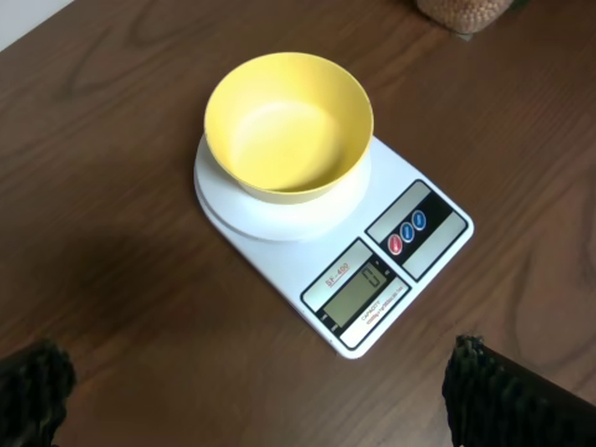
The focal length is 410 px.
Operator: Tell me if the tool tip is pointed at the bowl at pixel (x=235, y=113) with no more than 4 cm of miss. True or false?
Robot: true
Operator: Gripper needs to go left or right to reach the scale at pixel (x=289, y=266)?
Robot: right
Operator: Give me the depth of the bowl at pixel (x=235, y=113). In cm, please. Number only.
Robot: 32.0
